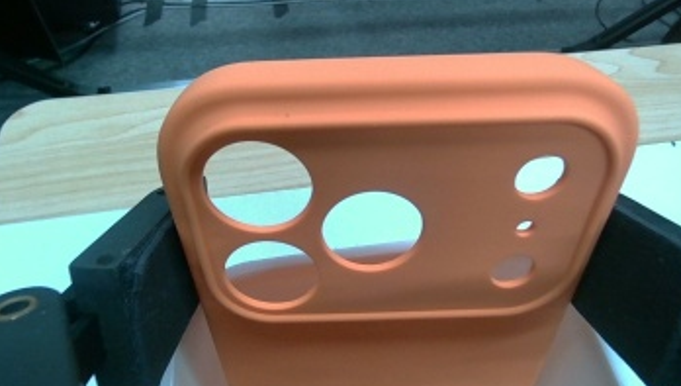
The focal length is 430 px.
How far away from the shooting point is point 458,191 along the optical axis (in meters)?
0.065

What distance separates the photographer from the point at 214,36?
1298mm

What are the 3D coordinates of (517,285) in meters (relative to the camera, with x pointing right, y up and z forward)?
(0.032, -0.016, 0.076)

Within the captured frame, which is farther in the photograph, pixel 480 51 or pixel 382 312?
pixel 480 51

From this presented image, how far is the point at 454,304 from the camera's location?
3.08 inches

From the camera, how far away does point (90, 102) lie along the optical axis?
27.3 cm

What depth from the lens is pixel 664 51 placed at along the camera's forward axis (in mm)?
332

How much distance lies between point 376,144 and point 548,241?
1.34 inches

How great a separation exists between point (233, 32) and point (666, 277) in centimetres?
140.3

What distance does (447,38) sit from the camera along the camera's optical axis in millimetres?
1342

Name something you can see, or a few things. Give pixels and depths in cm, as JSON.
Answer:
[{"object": "orange phone case", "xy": [409, 351], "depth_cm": 8.4}]

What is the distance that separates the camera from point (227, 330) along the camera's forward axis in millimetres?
82

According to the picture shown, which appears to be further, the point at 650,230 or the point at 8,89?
the point at 8,89

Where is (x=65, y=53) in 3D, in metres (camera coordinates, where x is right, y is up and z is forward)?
(-0.774, 0.391, 1.178)

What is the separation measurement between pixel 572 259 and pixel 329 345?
4.7 centimetres

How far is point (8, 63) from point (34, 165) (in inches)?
40.06

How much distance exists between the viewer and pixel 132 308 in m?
0.062

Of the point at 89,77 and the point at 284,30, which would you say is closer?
the point at 89,77
